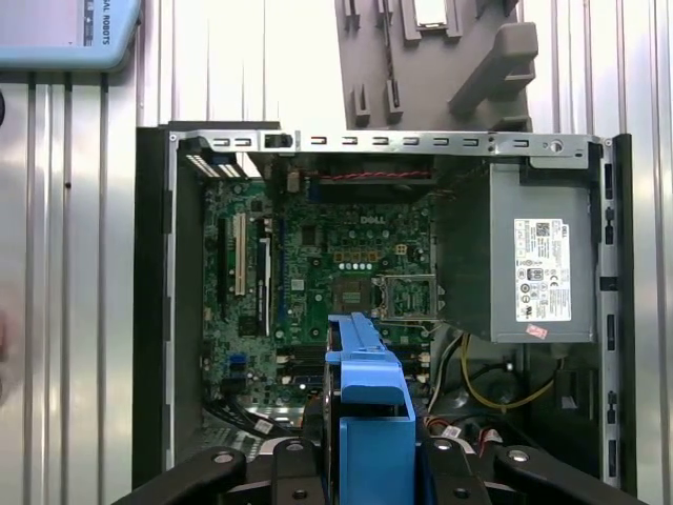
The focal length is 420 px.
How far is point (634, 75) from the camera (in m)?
0.487
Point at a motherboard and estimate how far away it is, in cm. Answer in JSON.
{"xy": [292, 260], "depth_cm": 44.9}
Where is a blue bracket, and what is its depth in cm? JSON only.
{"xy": [376, 444], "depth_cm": 11.5}
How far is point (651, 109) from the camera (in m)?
0.486
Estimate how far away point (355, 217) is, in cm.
45.3
